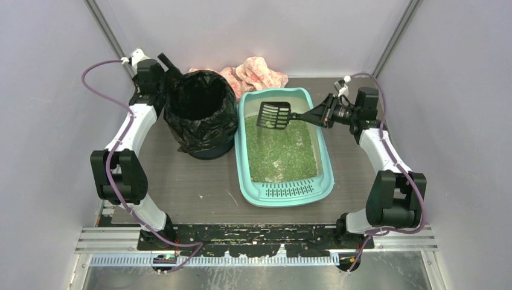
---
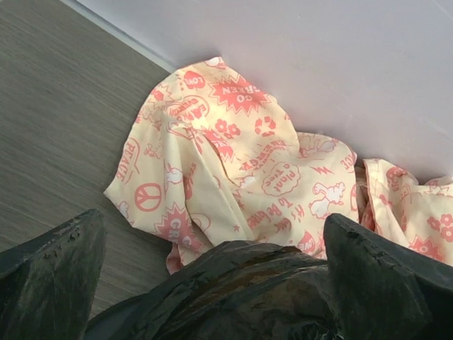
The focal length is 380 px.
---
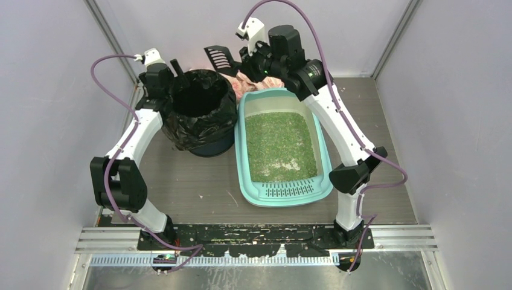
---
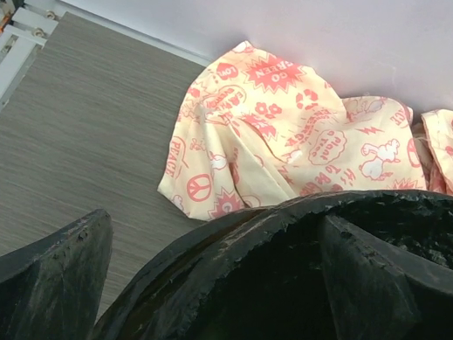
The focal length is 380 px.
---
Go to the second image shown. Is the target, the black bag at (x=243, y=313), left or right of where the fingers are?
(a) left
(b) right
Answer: (b)
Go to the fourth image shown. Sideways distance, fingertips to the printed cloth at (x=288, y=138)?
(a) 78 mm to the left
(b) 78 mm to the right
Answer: (b)
